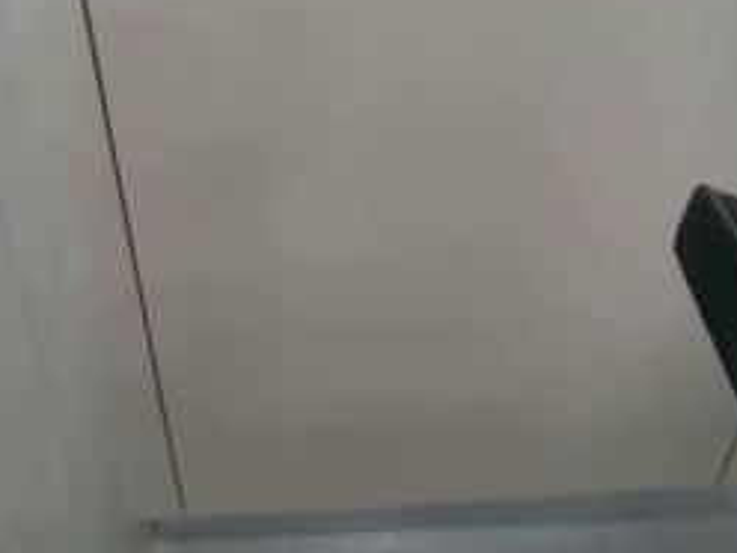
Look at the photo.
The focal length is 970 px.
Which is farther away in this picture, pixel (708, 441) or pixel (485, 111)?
Pixel (708, 441).

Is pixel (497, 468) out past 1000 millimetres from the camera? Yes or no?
no

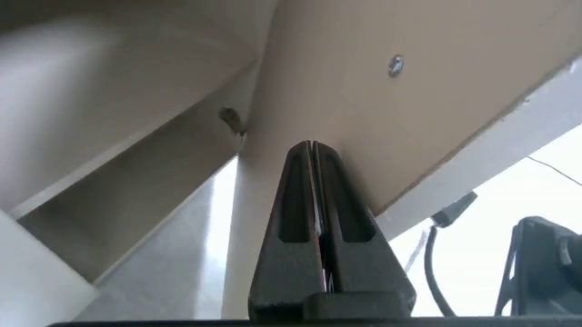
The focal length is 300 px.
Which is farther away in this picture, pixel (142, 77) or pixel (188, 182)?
Pixel (188, 182).

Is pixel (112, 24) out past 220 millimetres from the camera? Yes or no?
yes

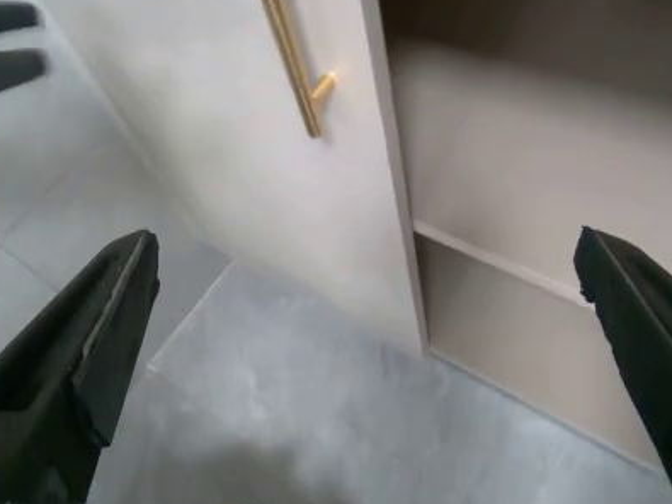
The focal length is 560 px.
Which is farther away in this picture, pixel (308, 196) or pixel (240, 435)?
Pixel (240, 435).

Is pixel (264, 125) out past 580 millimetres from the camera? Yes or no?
no

